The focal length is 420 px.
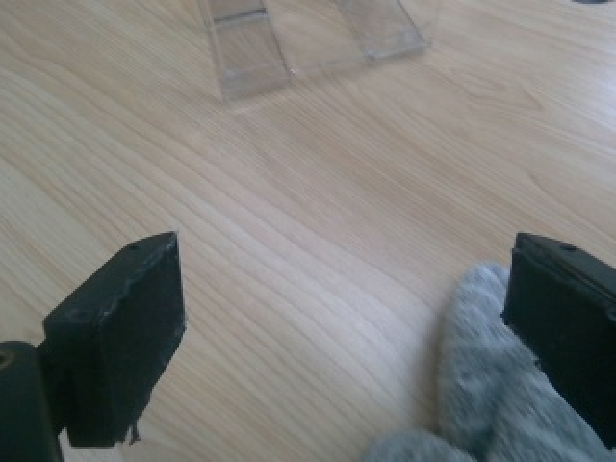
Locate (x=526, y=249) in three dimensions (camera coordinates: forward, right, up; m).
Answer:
(0.090, 0.047, -0.004)

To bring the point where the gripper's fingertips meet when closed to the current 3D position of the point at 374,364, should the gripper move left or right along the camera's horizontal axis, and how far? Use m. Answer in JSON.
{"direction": "right", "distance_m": 0.022}

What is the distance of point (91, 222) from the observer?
0.238 metres

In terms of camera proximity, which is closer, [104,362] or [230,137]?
[104,362]

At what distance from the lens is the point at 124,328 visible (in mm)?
69

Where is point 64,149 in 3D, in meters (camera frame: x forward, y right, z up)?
(0.265, -0.155, 0.052)

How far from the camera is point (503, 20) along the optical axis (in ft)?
0.965

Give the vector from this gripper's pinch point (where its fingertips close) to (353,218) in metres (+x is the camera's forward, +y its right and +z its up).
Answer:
(0.116, 0.016, 0.013)

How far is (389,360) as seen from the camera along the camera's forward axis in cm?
19.2

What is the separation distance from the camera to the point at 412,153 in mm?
245

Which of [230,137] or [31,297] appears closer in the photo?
[31,297]

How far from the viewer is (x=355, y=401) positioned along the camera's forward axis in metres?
0.185

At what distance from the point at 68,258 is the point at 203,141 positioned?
0.336 feet

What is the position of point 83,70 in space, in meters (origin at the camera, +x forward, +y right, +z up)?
(0.300, -0.162, 0.116)

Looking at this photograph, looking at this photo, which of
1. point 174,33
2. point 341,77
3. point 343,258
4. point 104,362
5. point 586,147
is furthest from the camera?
point 174,33

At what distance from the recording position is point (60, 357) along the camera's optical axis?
63 millimetres

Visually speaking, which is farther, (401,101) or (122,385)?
(401,101)

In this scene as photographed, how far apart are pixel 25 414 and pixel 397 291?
0.175 m

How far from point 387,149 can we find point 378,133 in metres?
0.013

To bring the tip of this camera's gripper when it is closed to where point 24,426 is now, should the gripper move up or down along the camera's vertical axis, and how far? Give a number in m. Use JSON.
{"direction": "down", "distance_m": 0.017}

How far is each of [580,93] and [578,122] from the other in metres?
0.025

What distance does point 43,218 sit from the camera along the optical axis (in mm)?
242

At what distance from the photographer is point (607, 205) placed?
0.221m

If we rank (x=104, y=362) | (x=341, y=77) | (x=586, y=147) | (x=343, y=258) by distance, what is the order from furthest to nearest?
(x=341, y=77) → (x=586, y=147) → (x=343, y=258) → (x=104, y=362)

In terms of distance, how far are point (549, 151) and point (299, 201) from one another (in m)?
0.147

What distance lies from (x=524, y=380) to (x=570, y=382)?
0.279 ft

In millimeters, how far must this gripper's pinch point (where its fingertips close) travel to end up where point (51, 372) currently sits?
70
